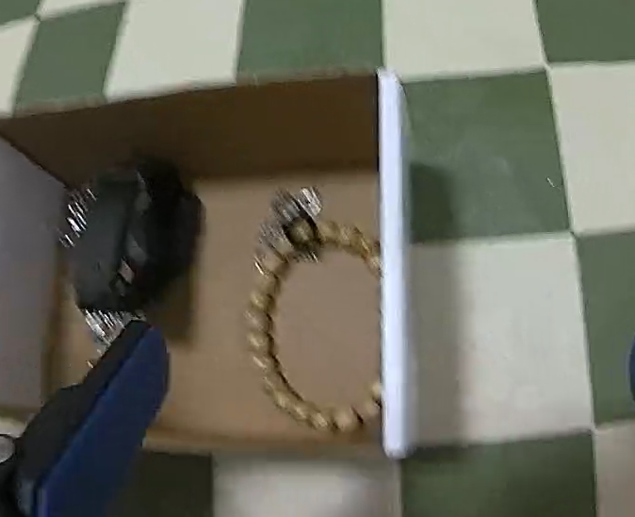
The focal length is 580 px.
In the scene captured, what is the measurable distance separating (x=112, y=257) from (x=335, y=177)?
0.322 feet

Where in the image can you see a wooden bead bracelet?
[268, 336]

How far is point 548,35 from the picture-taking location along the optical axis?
24.0 cm

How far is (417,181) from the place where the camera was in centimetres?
23.7

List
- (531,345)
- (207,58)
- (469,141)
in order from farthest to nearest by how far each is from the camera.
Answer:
(207,58)
(469,141)
(531,345)

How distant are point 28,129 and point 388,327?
0.552 ft

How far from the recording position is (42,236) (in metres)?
0.25

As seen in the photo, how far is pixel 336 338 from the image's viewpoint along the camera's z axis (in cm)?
22.7

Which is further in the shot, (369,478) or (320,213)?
(320,213)

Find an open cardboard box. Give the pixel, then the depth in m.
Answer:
(391,278), 0.158 m

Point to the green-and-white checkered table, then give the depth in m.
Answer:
(496,182), 0.229 m

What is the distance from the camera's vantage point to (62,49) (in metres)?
0.30

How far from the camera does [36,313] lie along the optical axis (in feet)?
0.81

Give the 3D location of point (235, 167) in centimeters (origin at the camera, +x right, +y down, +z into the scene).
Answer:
(-3.5, -3.8, 24.4)

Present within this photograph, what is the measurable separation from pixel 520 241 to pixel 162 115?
0.479 ft

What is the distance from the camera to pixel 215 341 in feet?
0.78

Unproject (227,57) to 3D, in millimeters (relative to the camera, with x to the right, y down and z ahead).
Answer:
(-46, -98, 275)

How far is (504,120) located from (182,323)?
0.16 metres

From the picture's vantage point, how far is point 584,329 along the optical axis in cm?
20.6

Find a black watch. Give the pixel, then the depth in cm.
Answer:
(135, 230), 21.7 cm

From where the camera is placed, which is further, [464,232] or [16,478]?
[464,232]
